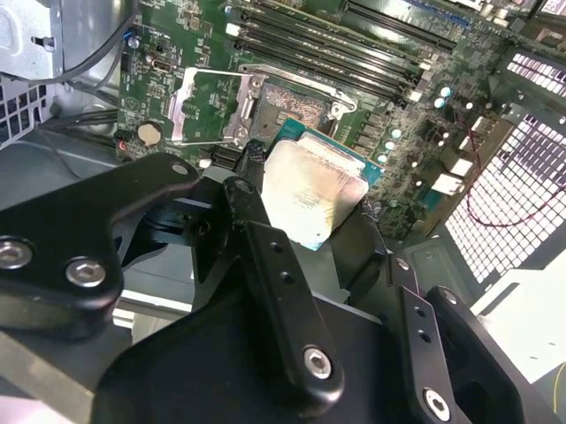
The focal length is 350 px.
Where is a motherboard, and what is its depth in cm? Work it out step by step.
Pixel: (386, 75)
Edge pixels: (118, 120), (494, 120)
Size in pixels = 494 - 118 = 376 px
Physical size ~ 32.1 cm
Distance = focal length * physical size / size in pixels = 350 * 32.1 / 376 = 29.9 cm
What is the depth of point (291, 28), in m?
0.261
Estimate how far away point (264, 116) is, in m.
0.300
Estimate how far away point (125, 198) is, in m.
0.082
